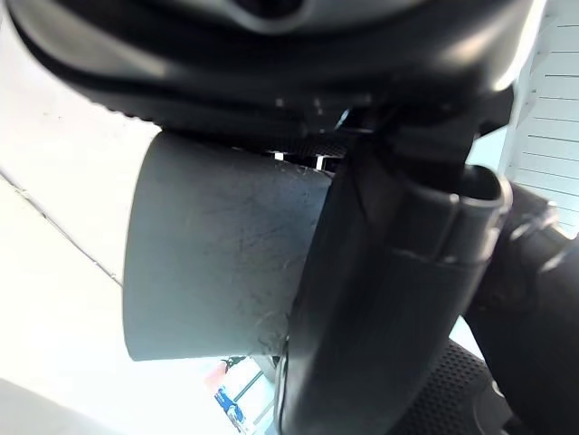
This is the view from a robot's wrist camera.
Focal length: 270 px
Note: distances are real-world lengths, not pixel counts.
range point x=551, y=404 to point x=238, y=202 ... 4 inches
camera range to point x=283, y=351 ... 3 inches
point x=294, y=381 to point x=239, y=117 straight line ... 3 inches
